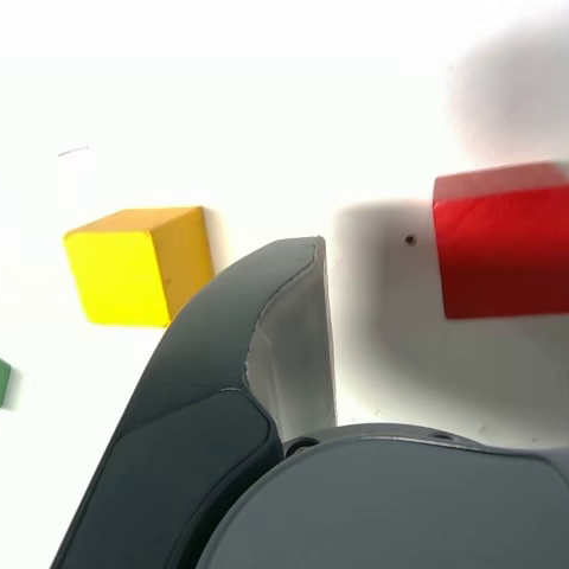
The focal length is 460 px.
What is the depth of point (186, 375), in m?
0.079
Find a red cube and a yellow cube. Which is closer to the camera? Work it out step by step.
Red cube: at (506, 240), depth ≈ 14.2 cm
Yellow cube: at (138, 264), depth ≈ 17.4 cm
Compare the depths: 14.2 < 17.4
Answer: red cube
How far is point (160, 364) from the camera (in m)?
0.082
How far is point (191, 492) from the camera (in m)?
0.061
